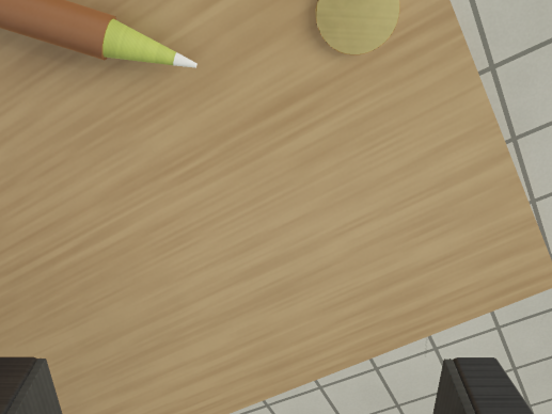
Camera-to-coin at (358,11) range, in cm?

12

Camera-to-marker at (41,16) range, in cm?

12

Camera-to-pixel (524,348) range, in cm?

19

Camera-to-pixel (131,153) range, in cm?

15

Camera-to-pixel (397,265) range, in cm?

17

Camera-to-pixel (13,160) range, in cm?

15

